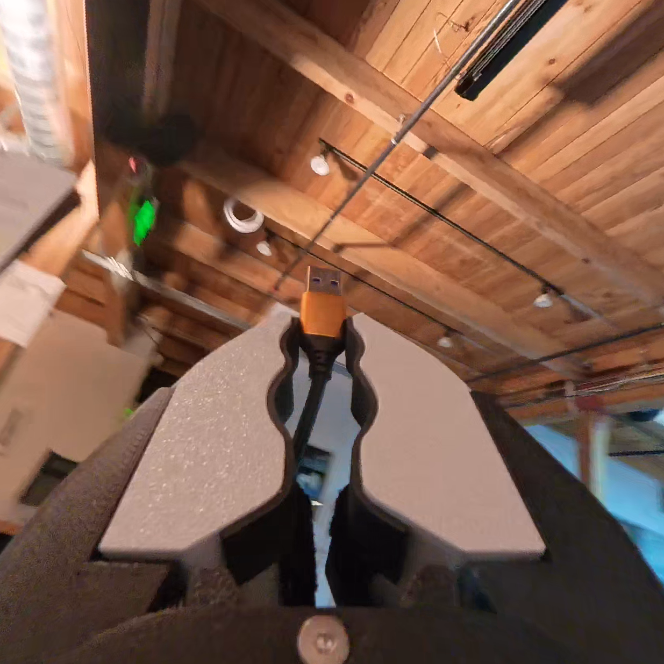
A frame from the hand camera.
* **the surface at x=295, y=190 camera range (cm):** 358.4
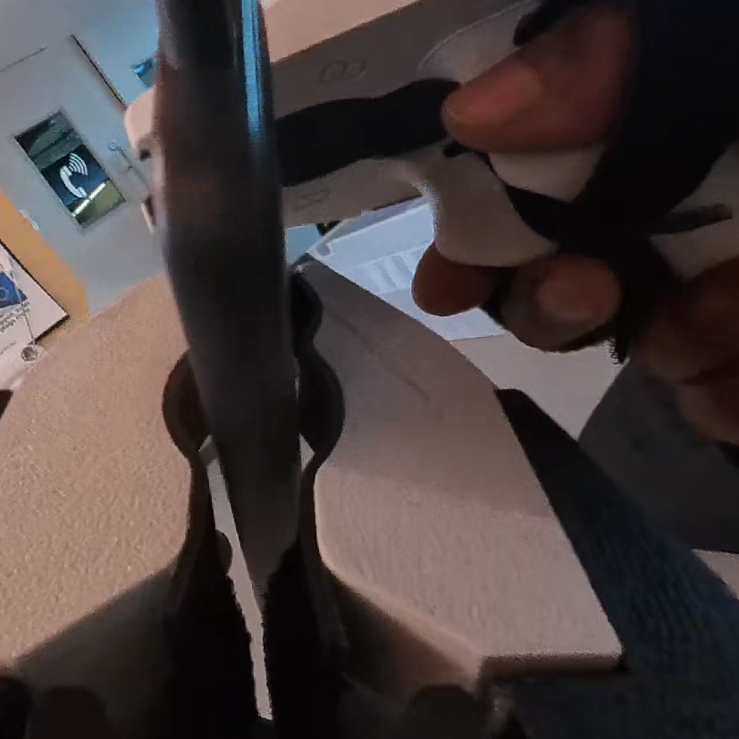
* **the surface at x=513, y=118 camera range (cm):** 11.3
